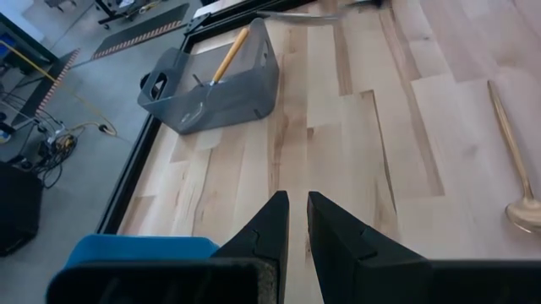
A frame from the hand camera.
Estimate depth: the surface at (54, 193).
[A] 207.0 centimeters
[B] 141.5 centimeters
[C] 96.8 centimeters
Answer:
A
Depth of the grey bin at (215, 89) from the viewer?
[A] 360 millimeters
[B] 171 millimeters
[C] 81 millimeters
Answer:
A
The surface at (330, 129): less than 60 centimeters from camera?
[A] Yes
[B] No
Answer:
A
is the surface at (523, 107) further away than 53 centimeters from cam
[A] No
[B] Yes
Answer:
A
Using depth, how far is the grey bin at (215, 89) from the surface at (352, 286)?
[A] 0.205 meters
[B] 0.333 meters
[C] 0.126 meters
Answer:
B
